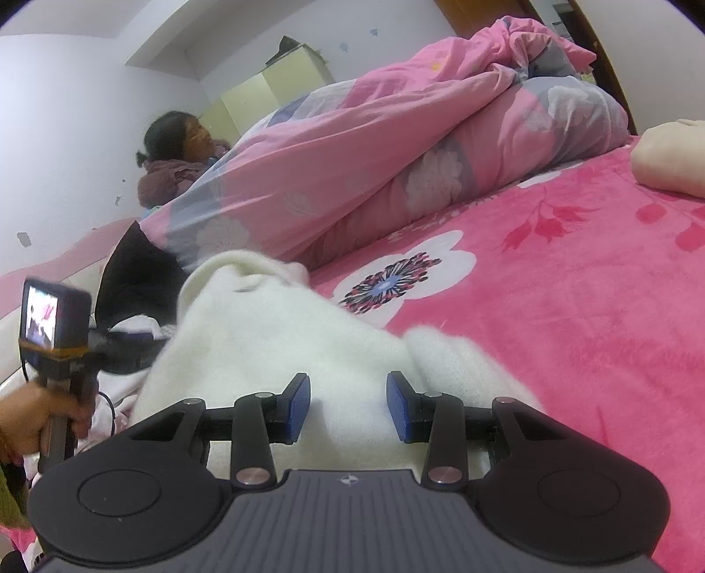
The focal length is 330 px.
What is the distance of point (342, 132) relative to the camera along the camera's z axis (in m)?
0.441

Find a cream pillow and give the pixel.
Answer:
(670, 159)

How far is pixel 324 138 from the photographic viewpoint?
17.30 inches

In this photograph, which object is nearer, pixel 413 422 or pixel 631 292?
pixel 413 422

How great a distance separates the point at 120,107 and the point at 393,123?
2.094 meters

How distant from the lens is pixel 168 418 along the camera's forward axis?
7.6 cm

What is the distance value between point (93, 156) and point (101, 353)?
1766 mm

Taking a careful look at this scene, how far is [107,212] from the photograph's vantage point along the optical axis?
128.2 cm

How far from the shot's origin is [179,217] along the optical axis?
1.758ft

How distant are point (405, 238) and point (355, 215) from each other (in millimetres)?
106

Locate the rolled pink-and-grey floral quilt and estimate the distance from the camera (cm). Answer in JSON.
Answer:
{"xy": [397, 146], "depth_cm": 47.8}

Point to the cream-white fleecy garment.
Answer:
(282, 344)

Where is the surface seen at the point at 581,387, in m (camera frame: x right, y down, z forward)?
(0.106, 0.039, 0.121)

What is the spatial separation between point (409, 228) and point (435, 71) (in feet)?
1.026

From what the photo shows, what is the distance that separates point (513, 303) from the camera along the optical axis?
0.723 feet

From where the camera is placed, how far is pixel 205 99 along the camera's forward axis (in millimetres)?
2299

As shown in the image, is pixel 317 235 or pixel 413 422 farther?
pixel 317 235

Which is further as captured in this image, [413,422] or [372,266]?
[372,266]

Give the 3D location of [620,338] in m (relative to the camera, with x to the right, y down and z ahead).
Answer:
(0.140, 0.019, 0.128)

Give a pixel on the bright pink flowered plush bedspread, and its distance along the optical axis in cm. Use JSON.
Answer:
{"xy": [551, 309], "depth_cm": 18.7}

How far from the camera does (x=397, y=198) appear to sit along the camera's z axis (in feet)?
1.826
